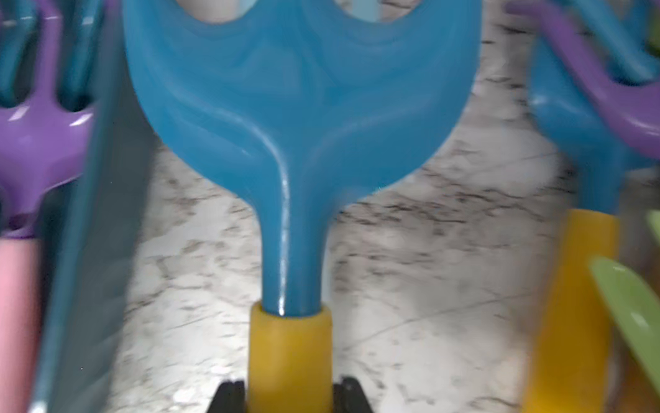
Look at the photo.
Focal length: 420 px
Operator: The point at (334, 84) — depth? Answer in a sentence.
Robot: Seen from the camera, the point at (334, 84) lies at a depth of 82 mm.
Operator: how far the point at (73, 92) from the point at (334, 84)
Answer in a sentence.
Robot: Between the point at (73, 92) and the point at (334, 84), the distance is 150 mm.
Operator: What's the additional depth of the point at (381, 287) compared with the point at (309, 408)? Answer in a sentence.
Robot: The depth gap between the point at (309, 408) and the farther point at (381, 287) is 114 mm.
